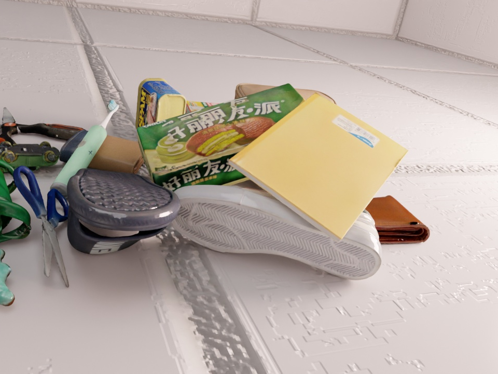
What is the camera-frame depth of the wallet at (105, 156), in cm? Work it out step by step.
Edge pixels: (62, 145), (143, 162)
Real size parallel to the image plane: about 12.6 cm
Apparent size = sqrt((143 - 62)^2 + (162 - 145)^2) = 83 px
Focal length: about 480 px
Distance = focal length * real size / apparent size = 480 * 12.6 / 83 = 72.9 cm
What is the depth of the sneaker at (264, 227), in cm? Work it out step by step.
Edge pixels: (179, 209), (380, 252)
Real size parallel to the image plane: about 23.6 cm
Apparent size = sqrt((380 - 179)^2 + (252 - 209)^2) = 206 px
Distance = focal length * real size / apparent size = 480 * 23.6 / 206 = 55.0 cm
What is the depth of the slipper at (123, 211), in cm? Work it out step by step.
Edge pixels: (69, 209), (179, 209)
Real size parallel to the image plane: about 12.2 cm
Apparent size = 179 - 69 = 110 px
Distance = focal length * real size / apparent size = 480 * 12.2 / 110 = 53.2 cm
